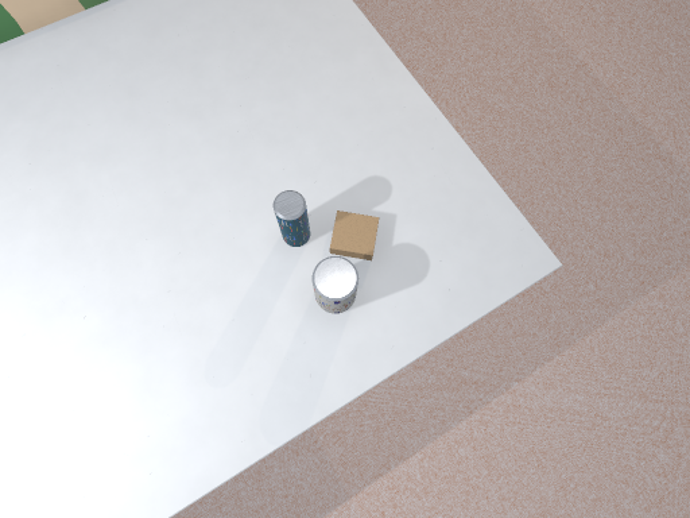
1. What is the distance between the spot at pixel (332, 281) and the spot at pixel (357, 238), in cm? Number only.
13.7
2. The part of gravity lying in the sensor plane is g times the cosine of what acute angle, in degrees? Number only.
72
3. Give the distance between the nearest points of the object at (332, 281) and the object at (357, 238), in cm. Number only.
3.7
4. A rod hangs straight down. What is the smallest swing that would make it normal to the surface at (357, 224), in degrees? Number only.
0
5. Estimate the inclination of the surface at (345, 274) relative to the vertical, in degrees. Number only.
90
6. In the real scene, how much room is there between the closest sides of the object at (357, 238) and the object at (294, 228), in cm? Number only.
4.2
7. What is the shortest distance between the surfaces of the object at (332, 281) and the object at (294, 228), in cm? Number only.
7.3
